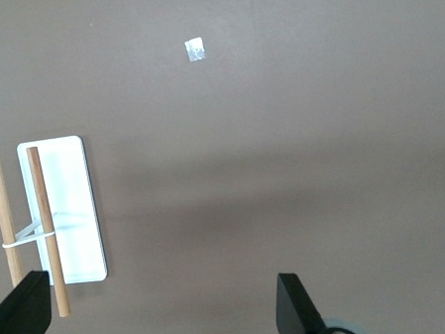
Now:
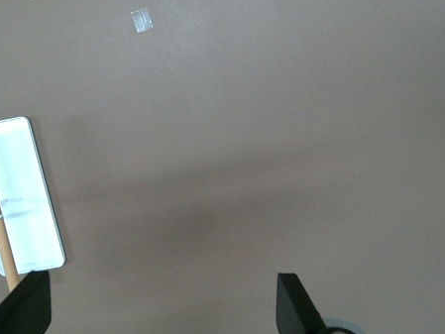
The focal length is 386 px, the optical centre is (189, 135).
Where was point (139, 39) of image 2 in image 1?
[191, 67]
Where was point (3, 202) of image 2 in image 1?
[54, 216]
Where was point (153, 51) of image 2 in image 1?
[204, 79]
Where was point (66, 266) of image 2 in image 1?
[108, 280]
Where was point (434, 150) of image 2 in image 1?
out of view
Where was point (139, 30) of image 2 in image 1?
[192, 59]
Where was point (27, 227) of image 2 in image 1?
[73, 240]
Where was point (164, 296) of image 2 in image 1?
[199, 317]
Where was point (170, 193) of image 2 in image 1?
[213, 218]
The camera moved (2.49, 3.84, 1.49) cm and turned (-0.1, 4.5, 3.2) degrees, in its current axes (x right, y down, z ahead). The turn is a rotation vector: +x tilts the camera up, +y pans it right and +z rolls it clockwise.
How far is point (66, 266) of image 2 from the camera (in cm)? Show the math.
Same point in image 1: (108, 280)
Lens distortion: small
With the camera's turn undone = (108, 280) rotated by (0.1, -4.5, -3.2) degrees = (84, 287)
Shift in y = 287 - 266 = 21 px
Pixels from centre = 287 - 135 = 152 px
Depth = (focal length * move down - pixels from centre * move ahead) / shift = (386 * 3.84 - 152 * 1.49) / 21 = (1482.24 - 226.48) / 21 = 1255.76 / 21 = 59.8 cm
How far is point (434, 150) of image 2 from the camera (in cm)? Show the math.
Same point in image 1: out of view, so can't triangulate
Depth: about 56.3 cm
